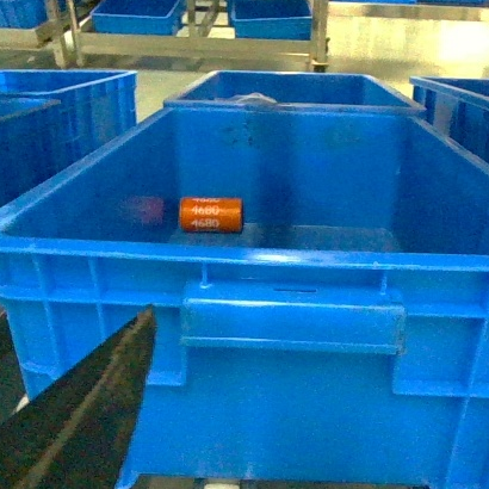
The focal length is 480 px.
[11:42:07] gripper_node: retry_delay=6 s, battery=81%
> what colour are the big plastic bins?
the bins are blue.
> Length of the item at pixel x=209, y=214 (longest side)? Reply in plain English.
Roughly 3.2 inches.
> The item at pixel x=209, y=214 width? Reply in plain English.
1.7 inches wide.
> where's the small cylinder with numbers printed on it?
inside the front middle bin
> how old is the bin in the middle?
can't tell from a photo
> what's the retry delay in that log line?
the retry delay is 6 s.
